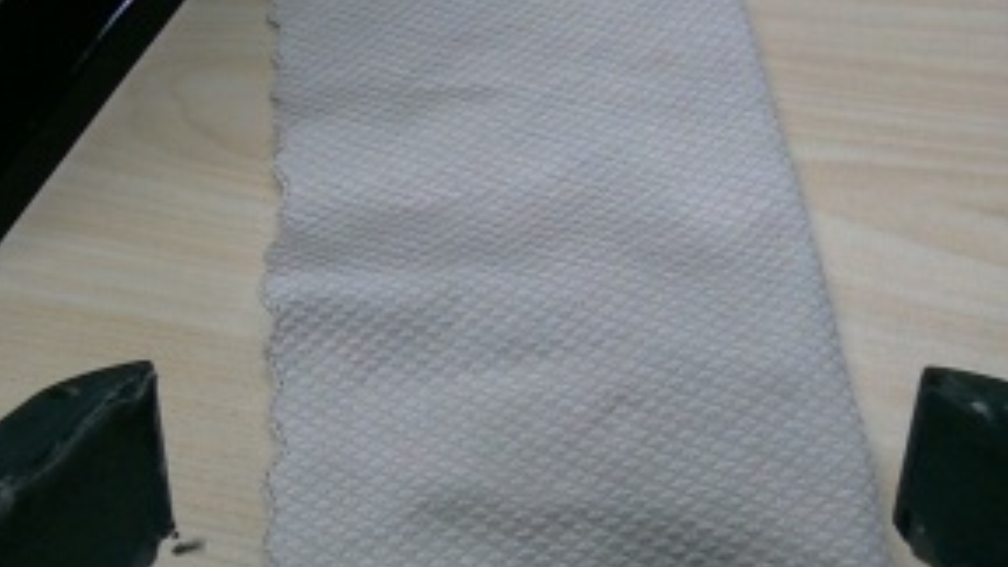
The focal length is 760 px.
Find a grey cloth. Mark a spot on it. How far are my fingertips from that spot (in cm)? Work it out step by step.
Where the fingertips would meet: pixel (524, 386), depth ≈ 11.2 cm
Grey cloth: pixel (565, 344), depth ≈ 17.0 cm
Ahead = object depth - fingertip depth = 17.0 - 11.2 = 5.8 cm
Right of the fingertips ≈ 1.4 cm
Down from the fingertips ≈ -0.6 cm
Straight-line distance = √(ahead² + right² + down²) = √(5.8² + 1.4² + (-0.6)²) = 6.0 cm
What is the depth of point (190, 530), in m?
0.16
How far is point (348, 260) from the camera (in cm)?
18.3
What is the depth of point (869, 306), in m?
0.17
